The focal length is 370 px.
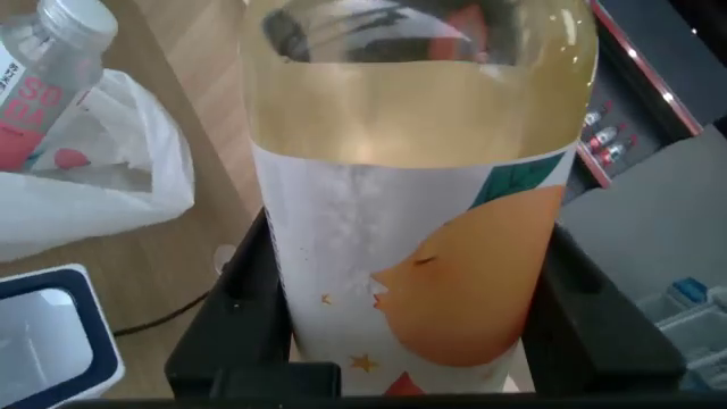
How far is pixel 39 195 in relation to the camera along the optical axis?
268 millimetres

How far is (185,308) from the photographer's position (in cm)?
37.4

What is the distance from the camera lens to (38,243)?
292mm

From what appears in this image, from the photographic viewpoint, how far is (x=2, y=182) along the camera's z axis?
24.9 cm

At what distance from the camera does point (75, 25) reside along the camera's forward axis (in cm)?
25.0

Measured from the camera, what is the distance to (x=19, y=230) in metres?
0.272

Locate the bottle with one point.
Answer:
(420, 194)

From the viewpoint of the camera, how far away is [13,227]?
0.268 metres

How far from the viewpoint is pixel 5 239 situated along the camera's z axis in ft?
0.885
